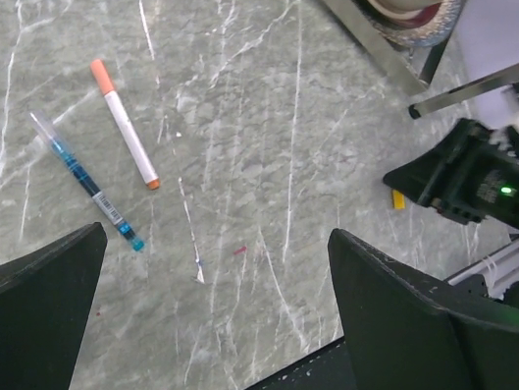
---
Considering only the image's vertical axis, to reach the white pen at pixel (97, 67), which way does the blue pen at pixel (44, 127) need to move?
up

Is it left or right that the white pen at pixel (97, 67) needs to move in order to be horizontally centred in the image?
right

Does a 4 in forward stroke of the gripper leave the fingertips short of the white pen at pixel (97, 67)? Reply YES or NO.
YES

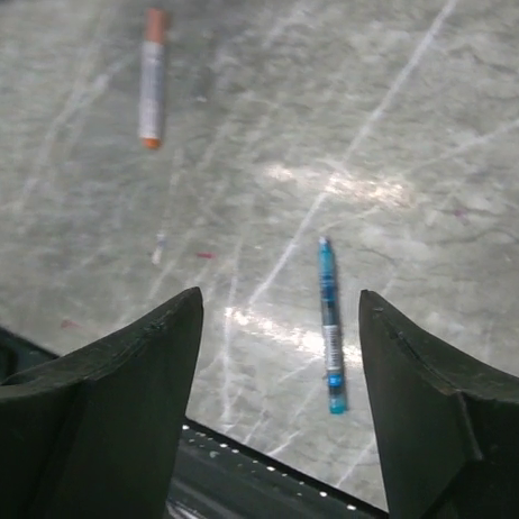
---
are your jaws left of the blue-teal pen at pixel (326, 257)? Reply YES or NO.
YES

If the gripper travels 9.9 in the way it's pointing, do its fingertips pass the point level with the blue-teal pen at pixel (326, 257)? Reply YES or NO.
YES

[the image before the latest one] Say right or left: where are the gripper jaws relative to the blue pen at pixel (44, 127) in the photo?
right

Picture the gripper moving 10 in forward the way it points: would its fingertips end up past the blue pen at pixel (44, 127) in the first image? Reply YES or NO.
YES

